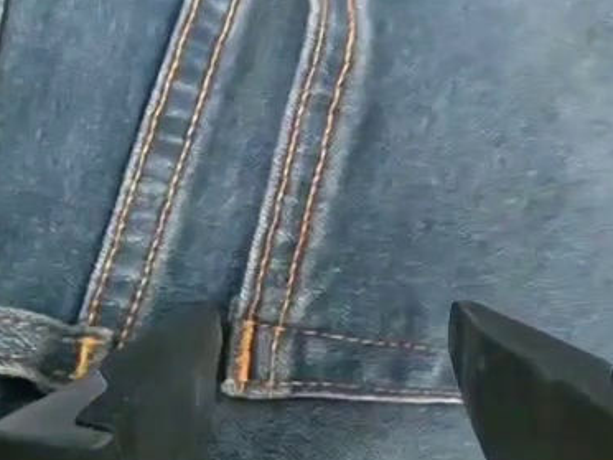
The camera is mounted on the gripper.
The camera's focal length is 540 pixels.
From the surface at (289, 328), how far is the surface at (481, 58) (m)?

0.099 m.

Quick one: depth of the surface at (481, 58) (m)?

0.160 m.

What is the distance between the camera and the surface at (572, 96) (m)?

0.174 m.

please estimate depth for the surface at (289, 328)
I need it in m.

0.129 m.

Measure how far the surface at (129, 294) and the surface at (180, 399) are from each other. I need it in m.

0.040 m.

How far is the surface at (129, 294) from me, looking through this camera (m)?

0.115 m.

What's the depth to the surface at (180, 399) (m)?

0.082 m.

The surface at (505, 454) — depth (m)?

0.084 m.

